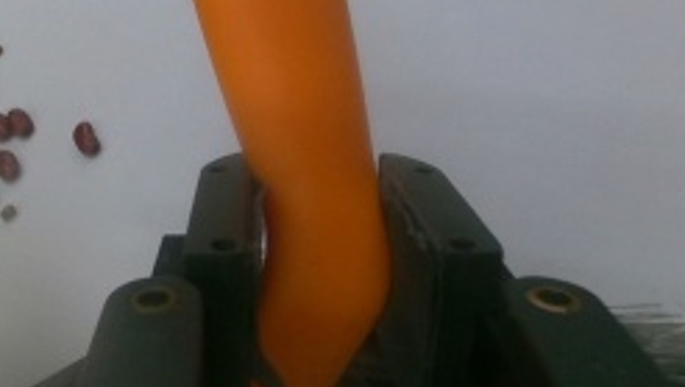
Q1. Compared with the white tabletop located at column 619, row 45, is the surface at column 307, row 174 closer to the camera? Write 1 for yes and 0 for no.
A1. 1

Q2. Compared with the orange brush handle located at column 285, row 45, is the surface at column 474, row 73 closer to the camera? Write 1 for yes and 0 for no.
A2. 0

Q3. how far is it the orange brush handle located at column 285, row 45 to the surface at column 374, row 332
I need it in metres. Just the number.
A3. 0.046

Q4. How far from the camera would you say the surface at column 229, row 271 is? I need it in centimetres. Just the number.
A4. 7.4

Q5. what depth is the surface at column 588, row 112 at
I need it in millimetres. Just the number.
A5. 213

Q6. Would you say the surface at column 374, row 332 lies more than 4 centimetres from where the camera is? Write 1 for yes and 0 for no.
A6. 1

